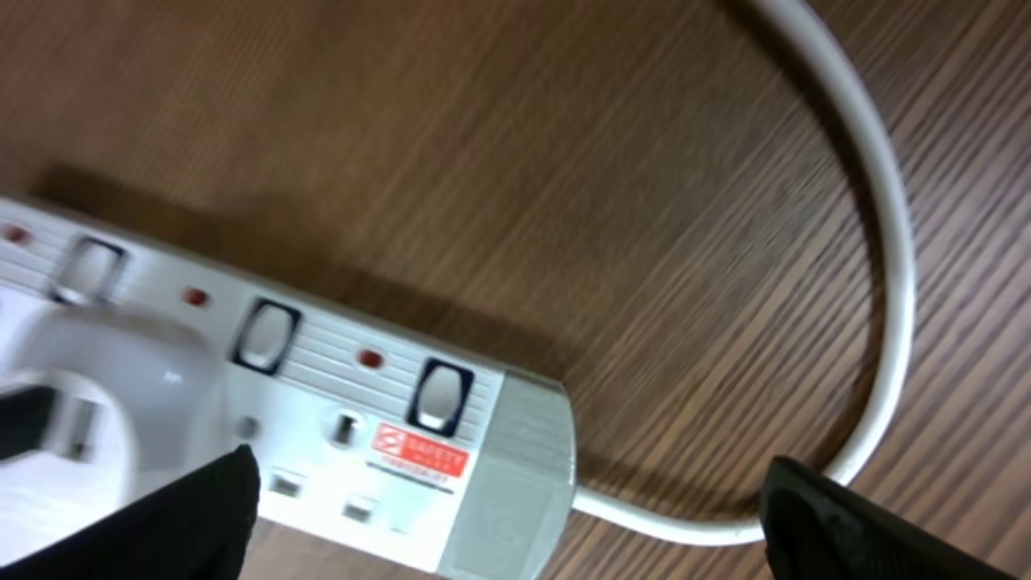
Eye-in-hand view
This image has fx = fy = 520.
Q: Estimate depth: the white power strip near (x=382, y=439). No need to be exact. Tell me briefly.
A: That's 0.15 m.
